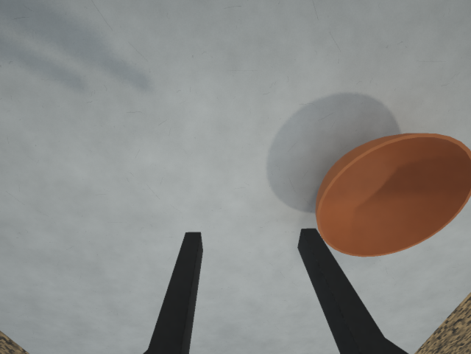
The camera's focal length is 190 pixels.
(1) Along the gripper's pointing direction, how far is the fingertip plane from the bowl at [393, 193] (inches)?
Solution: 4.9 inches
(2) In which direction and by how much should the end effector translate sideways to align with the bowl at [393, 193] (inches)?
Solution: Right: 7.6 inches
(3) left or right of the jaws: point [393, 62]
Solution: Right
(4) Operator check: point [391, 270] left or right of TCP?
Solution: Right
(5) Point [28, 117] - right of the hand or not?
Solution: No
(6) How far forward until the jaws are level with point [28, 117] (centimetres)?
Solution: 14.0 centimetres
